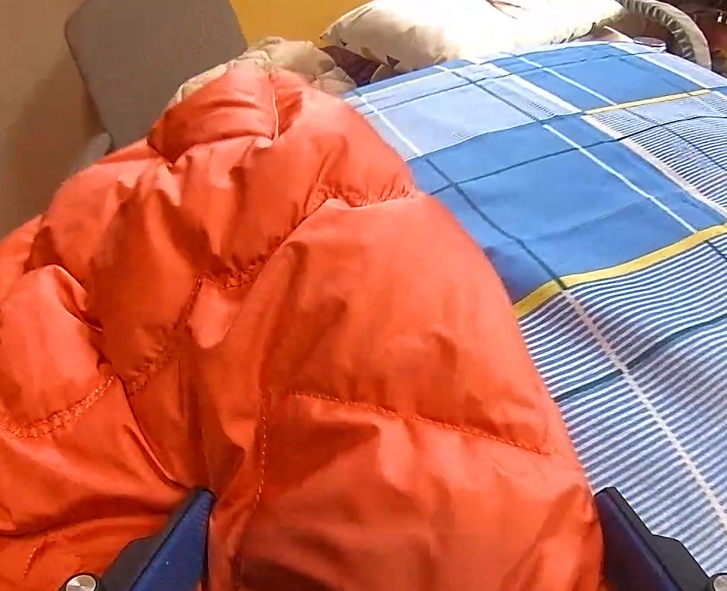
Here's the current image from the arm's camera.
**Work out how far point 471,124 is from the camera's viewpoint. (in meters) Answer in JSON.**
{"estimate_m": 0.322}

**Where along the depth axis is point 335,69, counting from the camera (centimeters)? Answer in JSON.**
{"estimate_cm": 84.3}

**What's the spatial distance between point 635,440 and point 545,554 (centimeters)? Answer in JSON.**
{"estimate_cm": 8.0}

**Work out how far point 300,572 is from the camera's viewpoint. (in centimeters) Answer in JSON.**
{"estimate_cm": 7.2}

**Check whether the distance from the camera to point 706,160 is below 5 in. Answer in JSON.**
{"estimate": false}

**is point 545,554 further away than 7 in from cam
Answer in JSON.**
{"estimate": false}

